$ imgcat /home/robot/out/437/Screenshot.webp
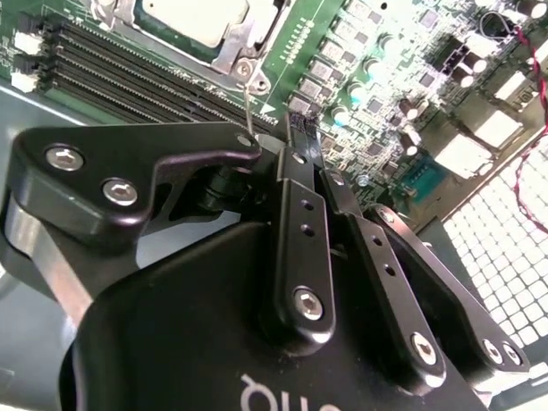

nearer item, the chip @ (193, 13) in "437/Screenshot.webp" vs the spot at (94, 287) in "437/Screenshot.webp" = The spot at (94, 287) in "437/Screenshot.webp".
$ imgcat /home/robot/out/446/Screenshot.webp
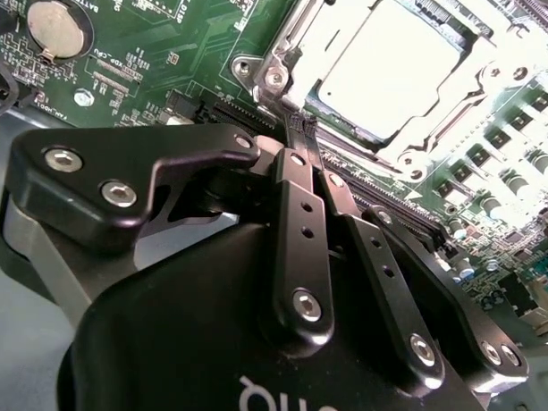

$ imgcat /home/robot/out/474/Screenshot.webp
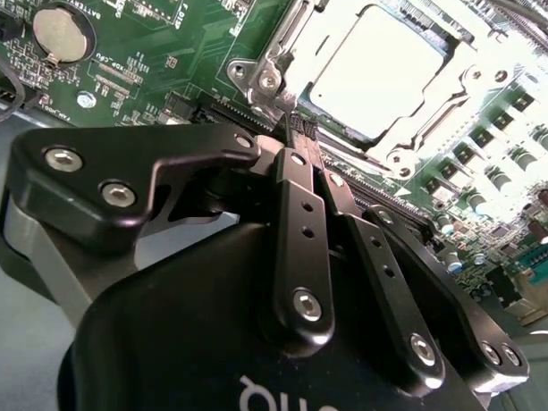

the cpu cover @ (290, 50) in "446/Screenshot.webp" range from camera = 131 mm.
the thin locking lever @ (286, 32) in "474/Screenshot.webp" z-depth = 133 mm.
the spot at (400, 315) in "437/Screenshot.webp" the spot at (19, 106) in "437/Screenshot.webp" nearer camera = The spot at (400, 315) in "437/Screenshot.webp".
